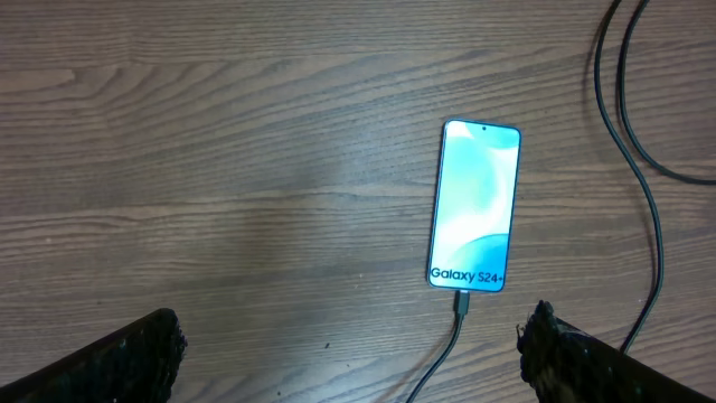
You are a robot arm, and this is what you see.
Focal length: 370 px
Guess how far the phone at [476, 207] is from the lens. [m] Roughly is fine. The range from the camera to the phone at [476, 207] is 0.34 meters.
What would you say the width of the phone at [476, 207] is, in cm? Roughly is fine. The estimated width of the phone at [476, 207] is 7 centimeters.
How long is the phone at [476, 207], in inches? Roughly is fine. Measured end to end, the phone at [476, 207] is approximately 6 inches.
